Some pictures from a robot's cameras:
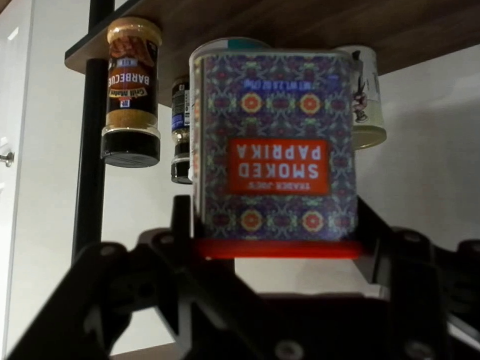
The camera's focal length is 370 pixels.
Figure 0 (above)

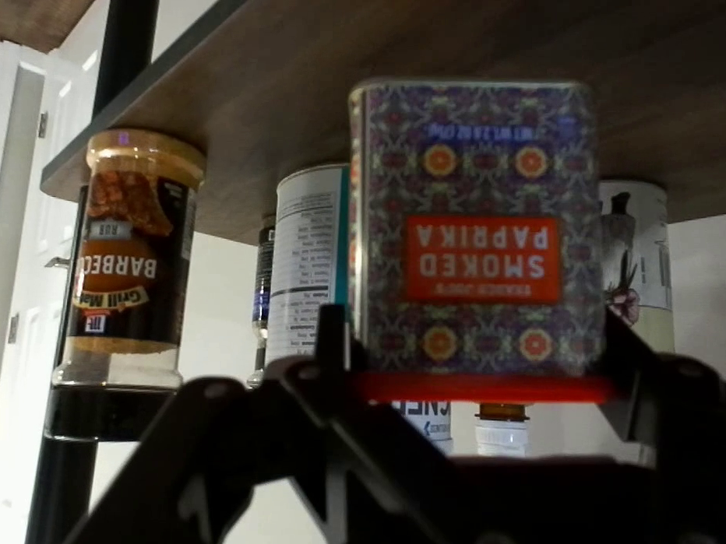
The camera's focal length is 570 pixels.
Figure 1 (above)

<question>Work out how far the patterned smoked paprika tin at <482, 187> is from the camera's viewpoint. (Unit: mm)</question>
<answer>138</answer>
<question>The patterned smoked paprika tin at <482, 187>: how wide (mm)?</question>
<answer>60</answer>
